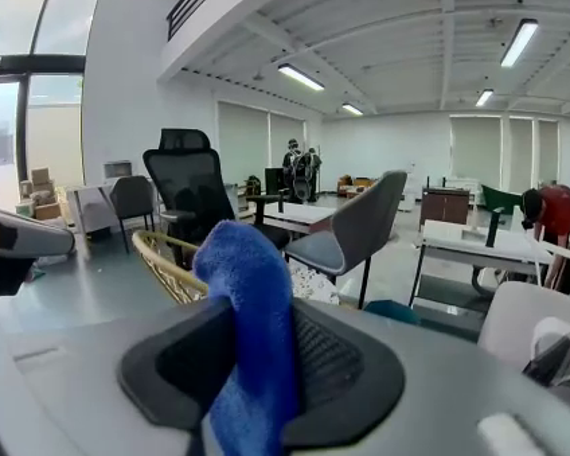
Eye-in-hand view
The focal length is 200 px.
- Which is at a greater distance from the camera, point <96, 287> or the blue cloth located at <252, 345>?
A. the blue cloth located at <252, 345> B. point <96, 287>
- B. point <96, 287>
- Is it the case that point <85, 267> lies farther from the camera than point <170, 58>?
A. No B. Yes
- A. No
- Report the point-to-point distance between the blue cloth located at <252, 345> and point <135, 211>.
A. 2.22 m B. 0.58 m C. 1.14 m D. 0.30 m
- A. 2.22 m
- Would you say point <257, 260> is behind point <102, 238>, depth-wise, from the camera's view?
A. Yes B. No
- B. No
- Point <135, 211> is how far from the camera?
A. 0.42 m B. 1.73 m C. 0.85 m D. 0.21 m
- B. 1.73 m
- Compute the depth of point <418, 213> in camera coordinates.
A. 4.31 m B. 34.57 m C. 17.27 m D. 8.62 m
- A. 4.31 m
